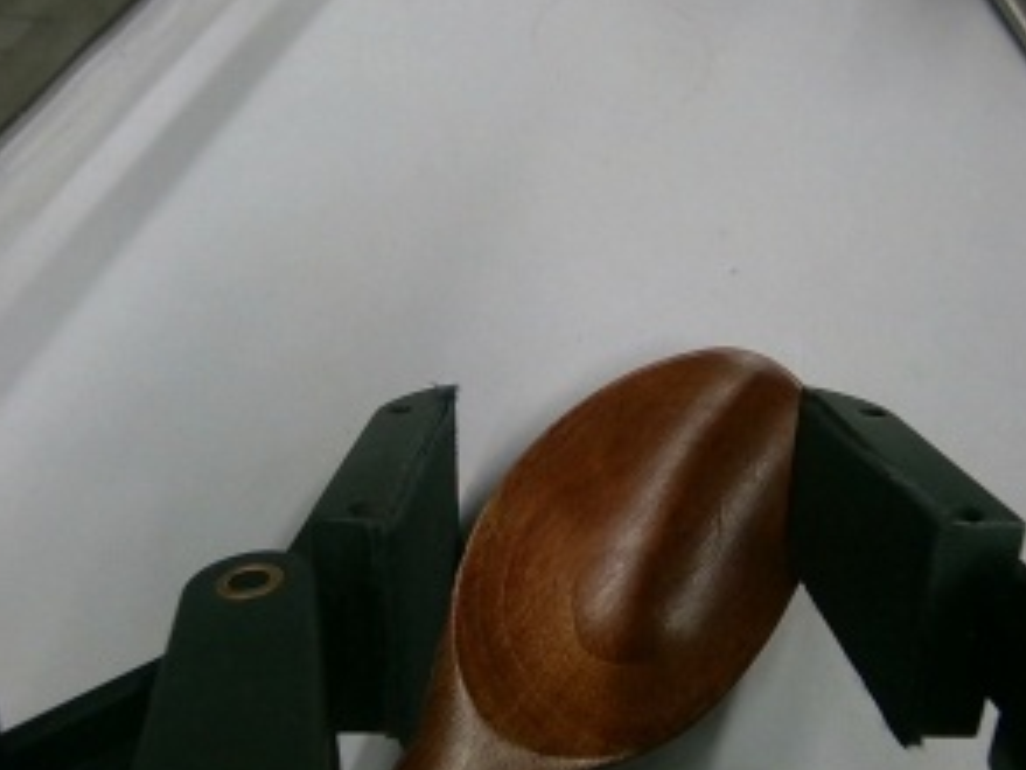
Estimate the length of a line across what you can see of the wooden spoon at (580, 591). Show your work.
Physical span ≈ 3.7 cm
Opposite edges: (464, 550), (754, 654)
Span in the image = √((754 - 464)² + (654 - 550)²) = 308 px
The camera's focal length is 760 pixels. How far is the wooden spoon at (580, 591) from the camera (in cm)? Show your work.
Depth = focal length · physical span / span in the image = 760 · 3.7 / 308 = 9.1 cm
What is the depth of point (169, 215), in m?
0.13
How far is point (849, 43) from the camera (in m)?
0.17
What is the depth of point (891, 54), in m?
0.17
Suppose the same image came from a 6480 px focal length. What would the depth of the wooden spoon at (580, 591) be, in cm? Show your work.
Depth = focal length · physical span / span in the image = 6480 · 3.7 / 308 = 77.8 cm
